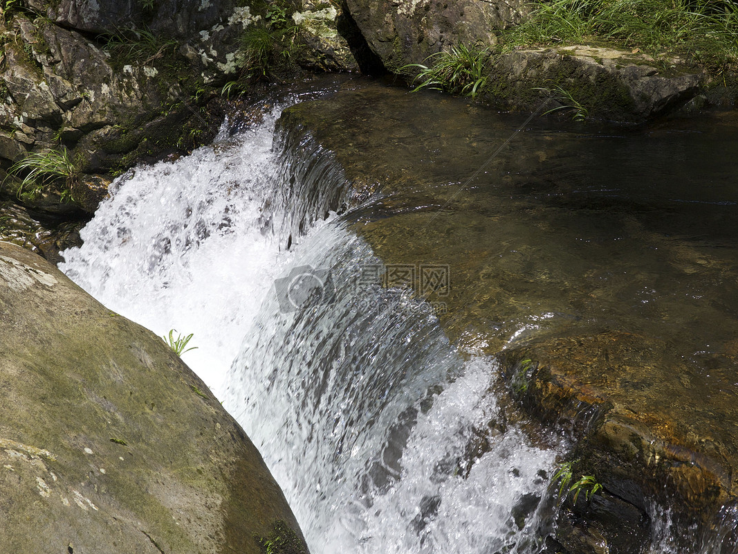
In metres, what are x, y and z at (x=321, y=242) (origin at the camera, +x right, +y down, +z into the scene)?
(-0.32, -0.23, 3.84)

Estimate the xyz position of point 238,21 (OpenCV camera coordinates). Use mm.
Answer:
(-1415, -2758, 6165)

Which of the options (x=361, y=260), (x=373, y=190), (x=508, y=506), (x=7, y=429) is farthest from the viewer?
(x=373, y=190)

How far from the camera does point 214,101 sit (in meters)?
6.09

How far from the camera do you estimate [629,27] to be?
18.2ft

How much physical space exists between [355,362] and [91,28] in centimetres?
486

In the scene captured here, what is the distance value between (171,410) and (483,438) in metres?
1.30

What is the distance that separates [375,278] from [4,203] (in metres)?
4.90

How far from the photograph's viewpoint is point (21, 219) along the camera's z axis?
605 centimetres

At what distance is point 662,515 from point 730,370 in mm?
700

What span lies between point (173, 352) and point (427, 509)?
139 centimetres

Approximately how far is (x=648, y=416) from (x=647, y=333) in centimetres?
58

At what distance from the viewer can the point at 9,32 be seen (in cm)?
572

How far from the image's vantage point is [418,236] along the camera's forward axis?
11.0ft

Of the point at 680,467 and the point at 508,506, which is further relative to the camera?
the point at 508,506

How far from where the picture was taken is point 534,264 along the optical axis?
3.00 metres

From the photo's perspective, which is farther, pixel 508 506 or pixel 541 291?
pixel 541 291

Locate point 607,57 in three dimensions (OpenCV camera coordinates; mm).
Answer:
(2131, -1956, 5115)

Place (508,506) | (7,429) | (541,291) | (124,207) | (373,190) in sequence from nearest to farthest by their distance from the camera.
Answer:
(7,429) → (508,506) → (541,291) → (373,190) → (124,207)

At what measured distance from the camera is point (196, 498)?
2155 mm

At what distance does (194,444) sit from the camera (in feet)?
7.69

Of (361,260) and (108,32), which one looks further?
(108,32)

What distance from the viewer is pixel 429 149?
4.48 meters
